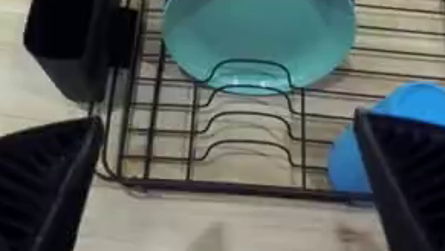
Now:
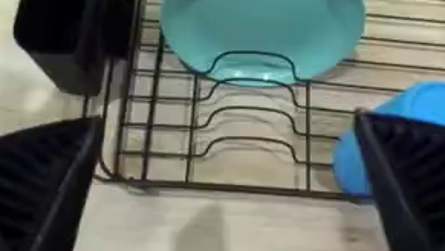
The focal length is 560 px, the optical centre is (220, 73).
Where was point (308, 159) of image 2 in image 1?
[303, 163]
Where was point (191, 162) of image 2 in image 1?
[192, 166]
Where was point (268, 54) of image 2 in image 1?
[264, 62]
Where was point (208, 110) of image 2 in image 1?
[208, 116]
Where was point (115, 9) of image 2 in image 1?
[117, 23]
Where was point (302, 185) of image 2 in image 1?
[298, 187]
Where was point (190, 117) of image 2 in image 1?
[190, 123]
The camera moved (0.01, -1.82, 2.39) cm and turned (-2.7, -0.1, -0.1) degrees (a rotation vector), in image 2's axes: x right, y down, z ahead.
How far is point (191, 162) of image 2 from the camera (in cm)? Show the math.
Same point in image 1: (192, 166)
Lens distortion: small
Without the rotation = (192, 166) rotated by (2.7, 0.1, 0.1) degrees = (193, 139)
Disparity in y = 139 − 162 = -23 px
Pixels from centre = 139 − 73 = 66 px
Depth = (focal length × move down − pixels from centre × move ahead) / disparity = (560 × (-1.82) − 66 × 2.39) / (-23) = (-1019.2 − 157.74) / (-23) = -1176.94 / (-23) = 51.2 cm
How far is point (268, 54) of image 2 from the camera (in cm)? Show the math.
Same point in image 1: (264, 62)
Lens distortion: small
Without the rotation = (264, 62) rotated by (2.7, 0.1, 0.1) degrees = (265, 36)
Disparity in y = 36 − 54 = -18 px
Pixels from centre = 36 − 73 = -37 px
Depth = (focal length × move down − pixels from centre × move ahead) / disparity = (560 × (-1.82) − (-37) × 2.39) / (-18) = (-1019.2 − (-88.43)) / (-18) = -930.77 / (-18) = 51.7 cm
